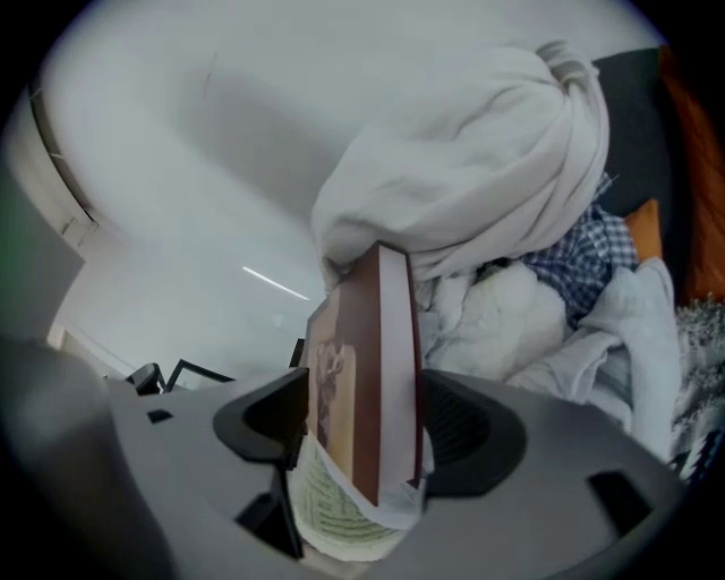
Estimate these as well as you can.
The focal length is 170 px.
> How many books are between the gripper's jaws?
Just one.
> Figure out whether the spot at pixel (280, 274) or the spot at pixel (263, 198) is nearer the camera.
spot at pixel (263, 198)
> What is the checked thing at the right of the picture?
It is a piece of blue and white checked fabric.
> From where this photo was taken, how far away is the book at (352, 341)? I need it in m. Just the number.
0.103
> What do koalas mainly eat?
Eucalyptus leaves.
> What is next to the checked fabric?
A large bundle of pale cloth is next to the checked fabric.
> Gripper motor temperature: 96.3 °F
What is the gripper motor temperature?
The gripper motor temperature is 96.3 °F.
